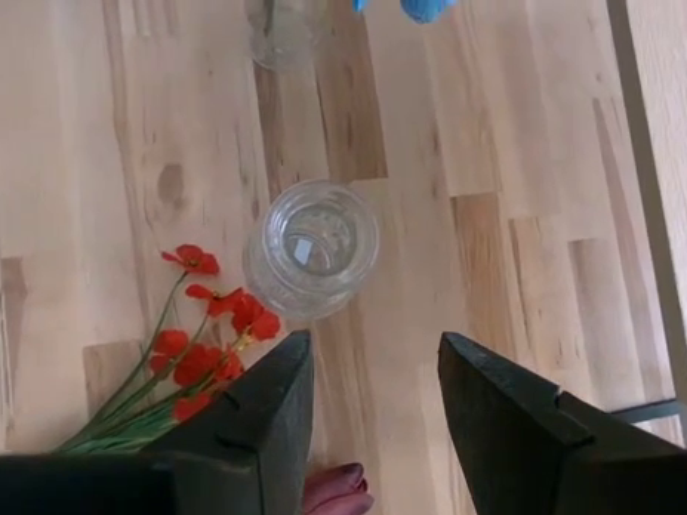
How far does the maroon tulip lie from the point of view of this shot in m? Just the number. 0.295
What distance is the orange bloom at (221,304) from the camera at in m? Just the number. 0.314
Does reaching the orange bloom at (221,304) mean moving the hand left or right? left
teleop check: sideways distance from claw to the maroon tulip in m? 0.012 left
State the up/down offset of the maroon tulip from the gripper's pointing line in the tool frame. Report lengths in m. 0.182 down
